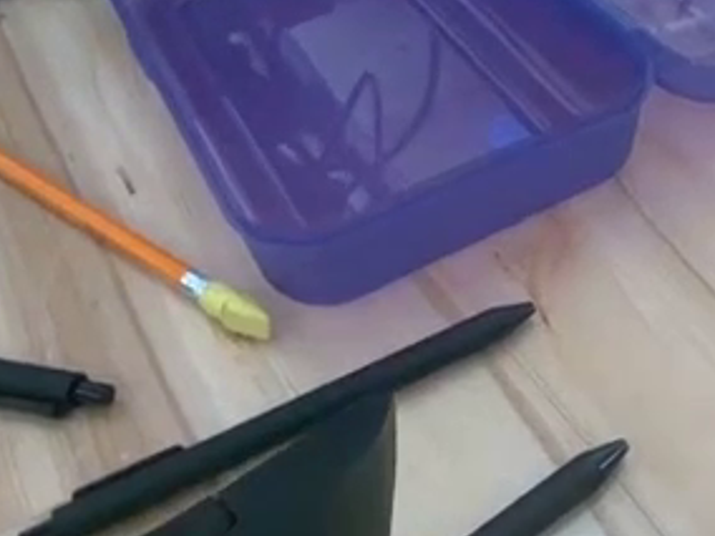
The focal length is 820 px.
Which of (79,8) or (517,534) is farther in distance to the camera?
(79,8)

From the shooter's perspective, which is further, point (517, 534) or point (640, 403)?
point (640, 403)

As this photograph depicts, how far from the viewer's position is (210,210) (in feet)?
0.939

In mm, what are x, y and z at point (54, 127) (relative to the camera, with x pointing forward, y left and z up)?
(325, 110, 52)

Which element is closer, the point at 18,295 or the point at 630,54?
the point at 630,54

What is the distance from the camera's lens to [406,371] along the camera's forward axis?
22.6 cm

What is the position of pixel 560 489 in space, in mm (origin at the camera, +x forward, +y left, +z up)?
(198, -50, -55)

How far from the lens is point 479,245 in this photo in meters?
0.257

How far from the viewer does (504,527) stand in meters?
0.194

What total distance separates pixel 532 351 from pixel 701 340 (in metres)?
0.049

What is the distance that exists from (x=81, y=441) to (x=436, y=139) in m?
0.147

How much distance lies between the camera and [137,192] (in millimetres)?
297

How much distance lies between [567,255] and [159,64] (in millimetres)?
165

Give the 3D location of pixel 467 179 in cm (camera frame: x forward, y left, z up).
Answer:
(23.1, -3.1, 2.5)

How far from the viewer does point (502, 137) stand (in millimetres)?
284

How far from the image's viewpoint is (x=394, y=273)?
9.79 inches

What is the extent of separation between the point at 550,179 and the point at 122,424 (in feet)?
0.466

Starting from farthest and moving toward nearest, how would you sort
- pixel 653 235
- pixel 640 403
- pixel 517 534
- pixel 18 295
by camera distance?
pixel 18 295 > pixel 653 235 > pixel 640 403 > pixel 517 534

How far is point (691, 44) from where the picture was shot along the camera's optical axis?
30.2 centimetres

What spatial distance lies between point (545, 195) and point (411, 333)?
0.061 metres

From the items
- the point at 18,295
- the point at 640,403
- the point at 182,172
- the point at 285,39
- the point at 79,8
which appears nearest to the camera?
the point at 640,403

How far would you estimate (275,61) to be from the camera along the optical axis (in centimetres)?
32.9
